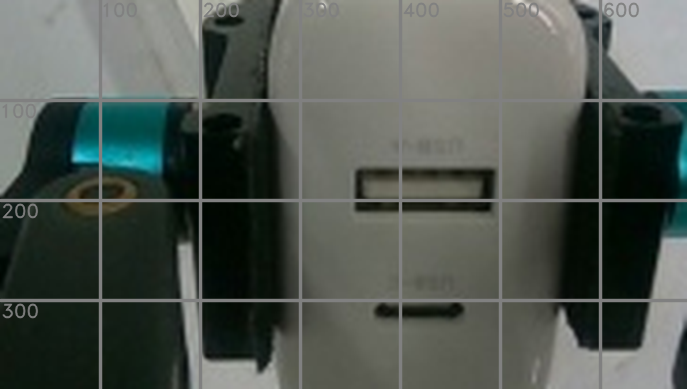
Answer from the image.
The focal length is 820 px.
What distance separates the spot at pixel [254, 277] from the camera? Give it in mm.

88

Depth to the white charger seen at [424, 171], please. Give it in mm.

90

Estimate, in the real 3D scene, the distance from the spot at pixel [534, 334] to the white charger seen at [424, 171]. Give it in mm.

25

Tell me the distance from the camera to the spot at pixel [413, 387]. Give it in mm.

101

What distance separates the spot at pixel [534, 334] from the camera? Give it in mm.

100

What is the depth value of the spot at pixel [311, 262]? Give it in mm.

95

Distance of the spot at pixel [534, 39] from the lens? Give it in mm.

85

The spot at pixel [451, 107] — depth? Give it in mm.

87

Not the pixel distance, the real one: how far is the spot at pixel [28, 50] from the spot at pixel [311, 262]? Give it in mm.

149

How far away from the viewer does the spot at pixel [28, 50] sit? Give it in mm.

212

